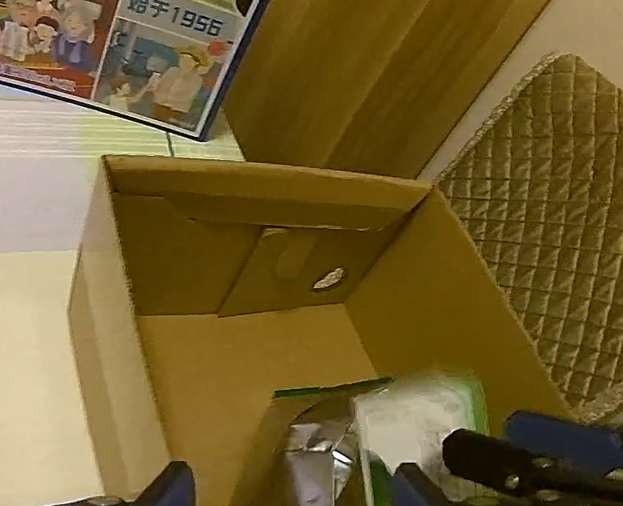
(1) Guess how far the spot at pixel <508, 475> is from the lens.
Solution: 0.197 metres.
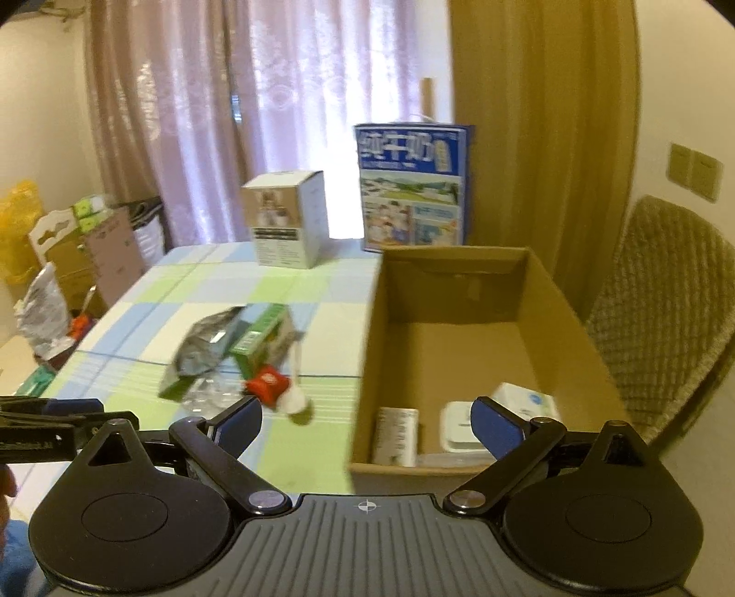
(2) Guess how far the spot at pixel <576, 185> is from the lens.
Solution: 0.692 metres.
